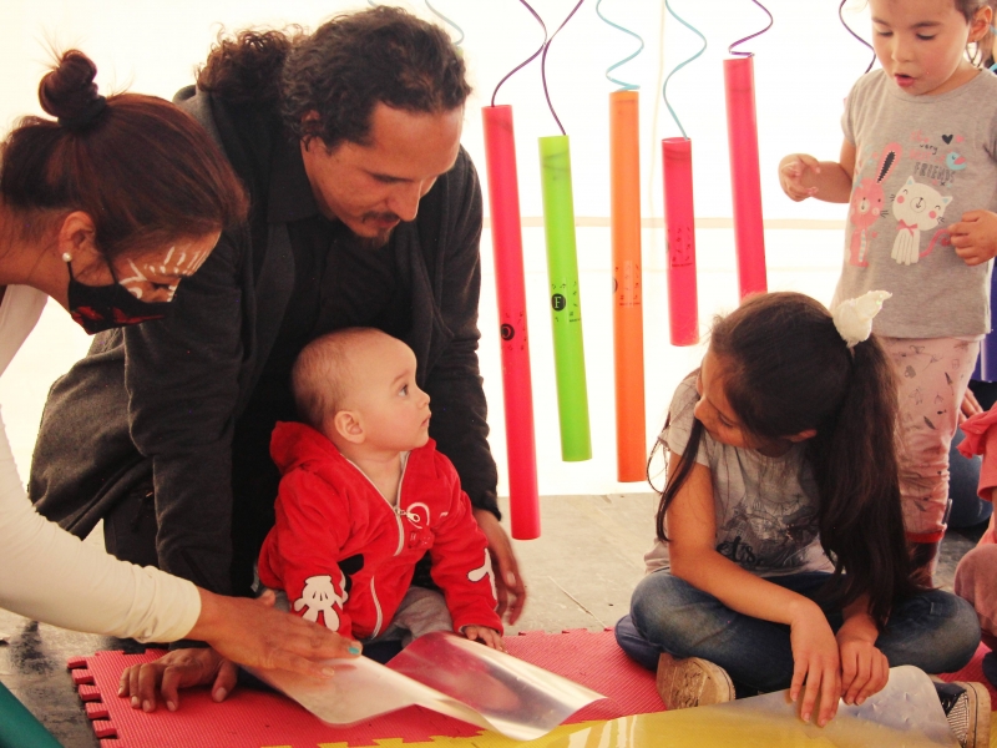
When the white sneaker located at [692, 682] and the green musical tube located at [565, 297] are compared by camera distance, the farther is the green musical tube.
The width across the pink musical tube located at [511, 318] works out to 0.03 m.
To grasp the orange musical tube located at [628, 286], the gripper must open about 0.04 m.
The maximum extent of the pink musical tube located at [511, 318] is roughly 0.63 m.
